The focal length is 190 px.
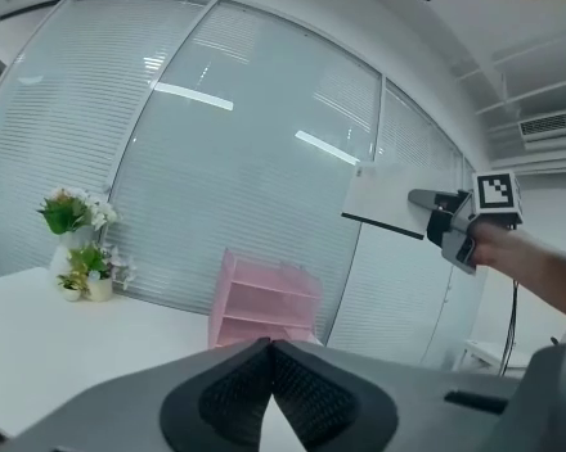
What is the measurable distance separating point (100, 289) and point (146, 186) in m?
0.403

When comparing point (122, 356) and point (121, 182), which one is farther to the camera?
point (121, 182)

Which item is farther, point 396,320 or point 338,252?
point 396,320

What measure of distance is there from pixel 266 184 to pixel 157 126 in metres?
0.508

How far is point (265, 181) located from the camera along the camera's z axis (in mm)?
798

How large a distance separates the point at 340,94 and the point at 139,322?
1362mm

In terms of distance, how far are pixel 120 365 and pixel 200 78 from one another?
1.052 meters

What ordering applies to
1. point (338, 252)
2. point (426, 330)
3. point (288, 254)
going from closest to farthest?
point (288, 254) < point (338, 252) < point (426, 330)

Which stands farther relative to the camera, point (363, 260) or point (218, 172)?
point (363, 260)

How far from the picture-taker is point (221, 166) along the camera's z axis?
0.740 metres

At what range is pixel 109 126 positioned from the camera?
588mm

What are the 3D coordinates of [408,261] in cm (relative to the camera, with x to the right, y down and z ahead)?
(78.4, 20.6, 108.8)

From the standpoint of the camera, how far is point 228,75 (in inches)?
30.00

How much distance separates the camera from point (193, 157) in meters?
0.704

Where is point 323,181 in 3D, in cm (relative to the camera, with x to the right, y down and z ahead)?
(18.7, -20.7, 89.1)

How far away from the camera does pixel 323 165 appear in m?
0.895

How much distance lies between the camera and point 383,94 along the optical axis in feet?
3.550

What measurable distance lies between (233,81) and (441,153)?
1.590 m

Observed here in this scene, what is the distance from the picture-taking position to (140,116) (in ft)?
2.080

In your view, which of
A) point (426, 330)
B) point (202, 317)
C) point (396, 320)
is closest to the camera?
point (202, 317)

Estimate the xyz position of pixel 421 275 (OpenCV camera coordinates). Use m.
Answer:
(0.939, 0.315, 1.139)

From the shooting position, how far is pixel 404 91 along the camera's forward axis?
1194 mm

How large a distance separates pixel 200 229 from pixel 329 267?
59.8 cm
